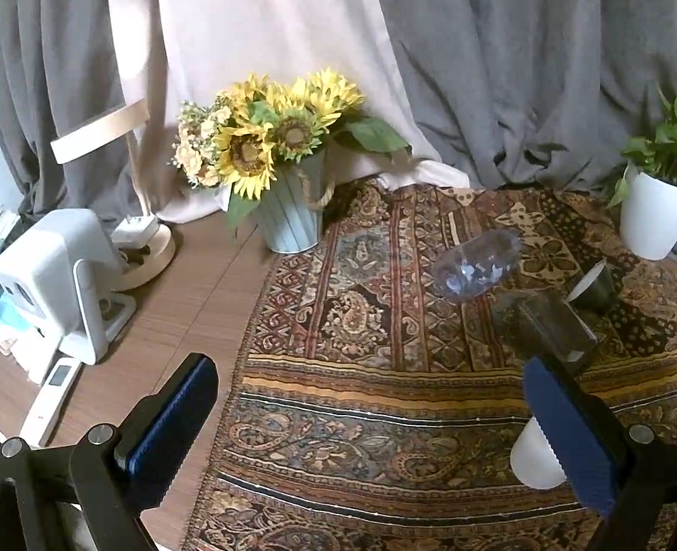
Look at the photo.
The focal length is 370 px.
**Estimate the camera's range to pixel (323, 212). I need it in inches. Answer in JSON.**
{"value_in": 25.7}

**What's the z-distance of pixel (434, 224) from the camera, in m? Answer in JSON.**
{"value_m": 0.614}

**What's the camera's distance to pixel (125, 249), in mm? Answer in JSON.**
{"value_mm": 597}

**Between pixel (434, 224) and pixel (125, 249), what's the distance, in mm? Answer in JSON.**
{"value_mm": 552}

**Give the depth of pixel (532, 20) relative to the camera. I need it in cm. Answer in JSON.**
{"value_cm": 41.6}

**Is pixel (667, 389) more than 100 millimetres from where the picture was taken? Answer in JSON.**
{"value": true}

